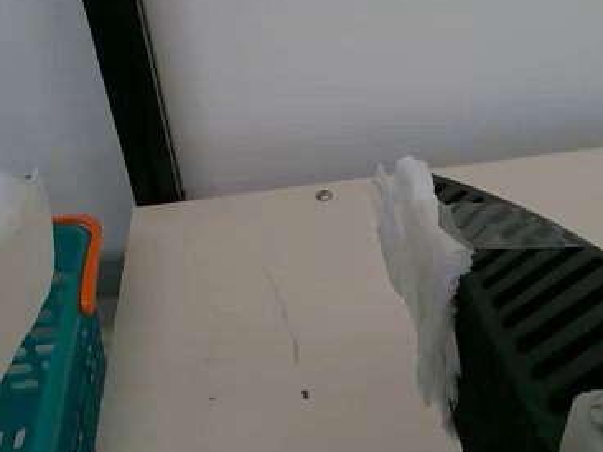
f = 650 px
Range to the point at 61,154? No need to be exact.
59 cm.
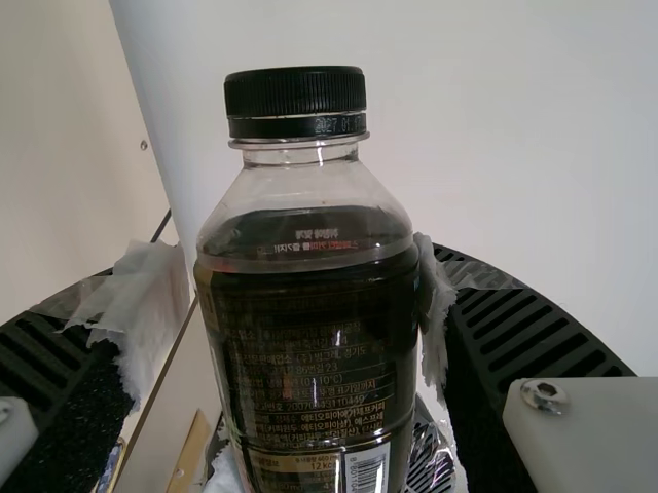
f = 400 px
Range to the point at 157,196? No need to be exact.
69 cm.
